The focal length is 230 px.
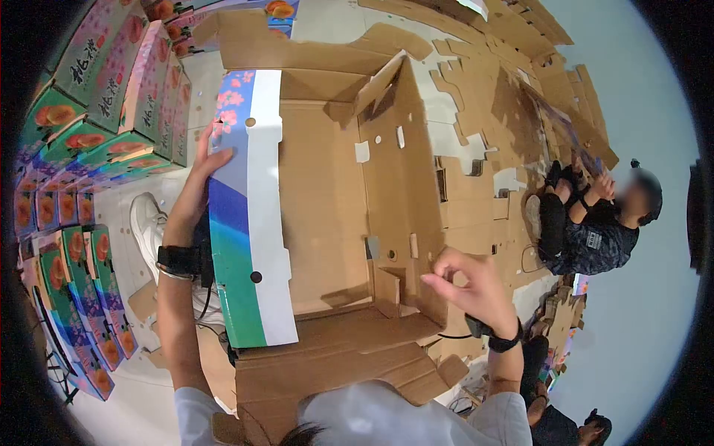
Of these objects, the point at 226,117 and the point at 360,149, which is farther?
the point at 360,149

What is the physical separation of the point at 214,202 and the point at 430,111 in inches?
27.36

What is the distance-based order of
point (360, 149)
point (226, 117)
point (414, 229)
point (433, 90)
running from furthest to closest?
point (433, 90) > point (360, 149) > point (414, 229) > point (226, 117)

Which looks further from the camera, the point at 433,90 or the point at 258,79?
the point at 433,90

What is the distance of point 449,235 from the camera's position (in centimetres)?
67.0

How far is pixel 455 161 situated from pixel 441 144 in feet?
0.242

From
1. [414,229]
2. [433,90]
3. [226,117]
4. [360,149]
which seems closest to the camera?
[226,117]

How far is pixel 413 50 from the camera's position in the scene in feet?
0.806

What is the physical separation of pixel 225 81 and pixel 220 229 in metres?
0.216

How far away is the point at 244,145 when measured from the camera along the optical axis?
10.05 inches

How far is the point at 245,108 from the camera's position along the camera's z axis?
256mm

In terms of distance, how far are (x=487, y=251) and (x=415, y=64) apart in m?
0.732

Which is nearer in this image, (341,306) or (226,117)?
(226,117)

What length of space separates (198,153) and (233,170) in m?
0.062

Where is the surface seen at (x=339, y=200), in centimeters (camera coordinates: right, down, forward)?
(-3.3, -2.9, 39.1)

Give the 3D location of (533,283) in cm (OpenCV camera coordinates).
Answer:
(106.7, 39.9, 103.9)

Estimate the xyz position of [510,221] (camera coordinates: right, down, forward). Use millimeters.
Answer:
(651, 13, 815)

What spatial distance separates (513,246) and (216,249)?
42.03 inches

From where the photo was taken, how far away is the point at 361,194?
1.320 ft

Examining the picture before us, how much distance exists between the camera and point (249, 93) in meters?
0.258

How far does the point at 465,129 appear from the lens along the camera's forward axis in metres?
0.740

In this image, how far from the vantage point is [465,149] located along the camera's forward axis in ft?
2.417

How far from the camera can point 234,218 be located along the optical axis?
0.246 m
